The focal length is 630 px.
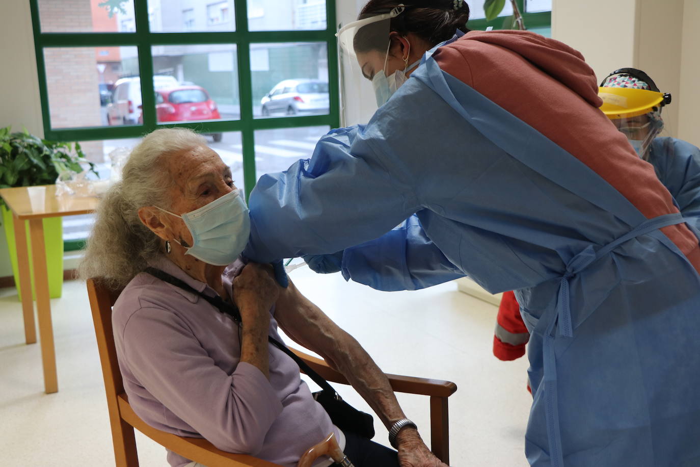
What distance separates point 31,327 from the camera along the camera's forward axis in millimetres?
3662

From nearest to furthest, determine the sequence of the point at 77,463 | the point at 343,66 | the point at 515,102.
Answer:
1. the point at 515,102
2. the point at 343,66
3. the point at 77,463

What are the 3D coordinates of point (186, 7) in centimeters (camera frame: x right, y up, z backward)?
(-137, 189, -530)

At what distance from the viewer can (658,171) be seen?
1.67m

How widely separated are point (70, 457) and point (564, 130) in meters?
2.33

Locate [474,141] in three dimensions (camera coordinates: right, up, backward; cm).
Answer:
(21, 16, -109)

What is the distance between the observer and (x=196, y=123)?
213 inches

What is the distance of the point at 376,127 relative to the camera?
1.14 meters

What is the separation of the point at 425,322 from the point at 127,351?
272 centimetres

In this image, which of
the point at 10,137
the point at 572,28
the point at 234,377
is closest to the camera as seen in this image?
the point at 234,377

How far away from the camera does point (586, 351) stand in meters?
1.08

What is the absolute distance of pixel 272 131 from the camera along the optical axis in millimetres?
5859

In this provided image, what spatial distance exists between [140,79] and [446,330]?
332 centimetres

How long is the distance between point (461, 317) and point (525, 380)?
90cm

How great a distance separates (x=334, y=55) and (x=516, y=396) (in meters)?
3.94

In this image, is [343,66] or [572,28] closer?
[343,66]

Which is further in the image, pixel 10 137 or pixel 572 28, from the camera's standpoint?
pixel 10 137

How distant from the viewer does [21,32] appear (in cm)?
460

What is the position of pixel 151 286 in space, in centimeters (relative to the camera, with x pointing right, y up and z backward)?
(-43, -11, -136)

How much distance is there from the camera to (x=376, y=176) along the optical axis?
113 centimetres

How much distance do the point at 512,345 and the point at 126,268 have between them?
1711 millimetres

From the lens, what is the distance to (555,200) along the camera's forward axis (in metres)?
1.08
